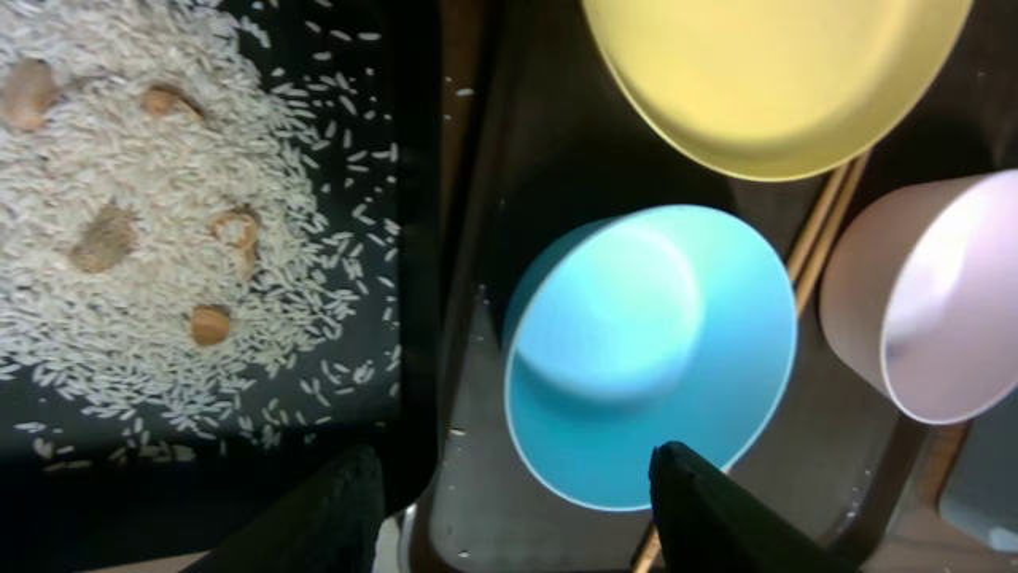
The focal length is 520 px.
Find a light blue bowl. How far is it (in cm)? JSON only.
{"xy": [652, 312], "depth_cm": 23.4}
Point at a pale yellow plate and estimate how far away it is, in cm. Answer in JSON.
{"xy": [772, 85], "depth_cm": 22.2}
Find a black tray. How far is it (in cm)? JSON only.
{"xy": [101, 516], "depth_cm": 17.0}
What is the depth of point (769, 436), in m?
0.281
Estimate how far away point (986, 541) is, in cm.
33.0
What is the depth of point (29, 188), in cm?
15.5
